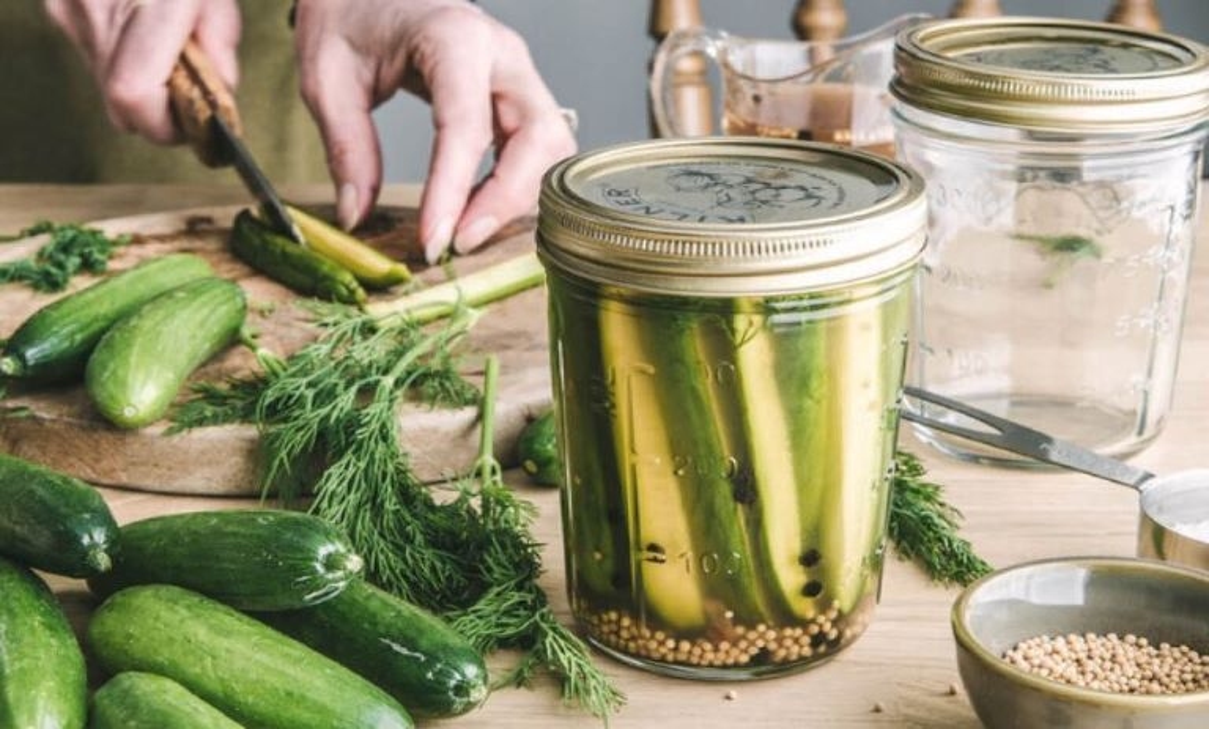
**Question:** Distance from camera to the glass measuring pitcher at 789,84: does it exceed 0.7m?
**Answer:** Yes.

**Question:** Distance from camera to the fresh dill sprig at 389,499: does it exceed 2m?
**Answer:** No.

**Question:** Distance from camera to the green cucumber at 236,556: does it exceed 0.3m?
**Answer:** Yes.

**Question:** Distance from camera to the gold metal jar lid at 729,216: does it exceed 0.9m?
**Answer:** No.

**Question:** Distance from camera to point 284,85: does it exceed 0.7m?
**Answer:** Yes.

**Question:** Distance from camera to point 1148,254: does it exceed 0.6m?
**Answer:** Yes.

